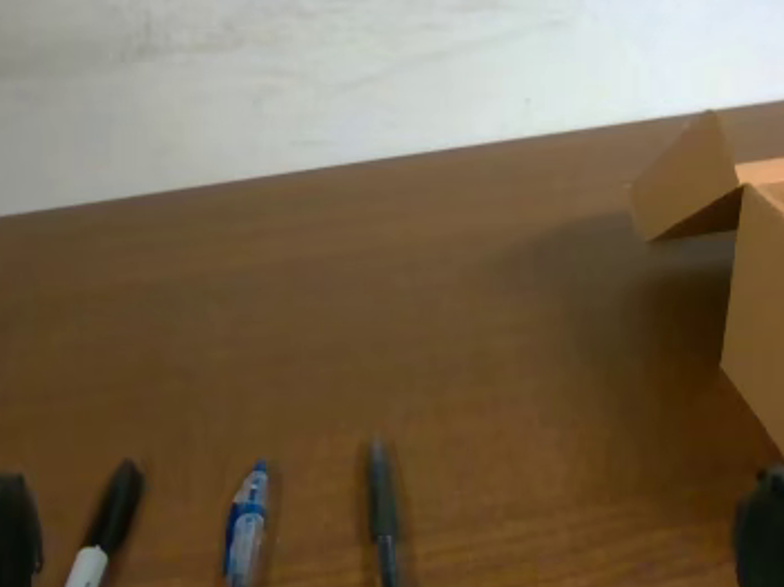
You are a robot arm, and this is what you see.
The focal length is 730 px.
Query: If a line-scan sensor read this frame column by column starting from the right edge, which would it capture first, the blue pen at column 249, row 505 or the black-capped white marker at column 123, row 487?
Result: the blue pen
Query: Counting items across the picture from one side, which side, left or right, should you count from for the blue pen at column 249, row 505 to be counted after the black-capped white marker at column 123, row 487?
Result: left
